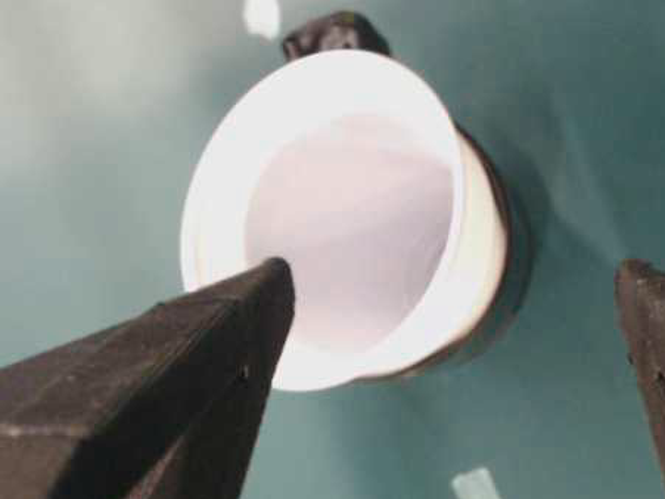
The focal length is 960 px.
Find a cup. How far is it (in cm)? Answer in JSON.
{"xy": [347, 216], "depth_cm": 26.8}
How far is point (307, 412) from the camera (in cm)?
31.6
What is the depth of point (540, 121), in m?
0.306
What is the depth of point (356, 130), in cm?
25.3
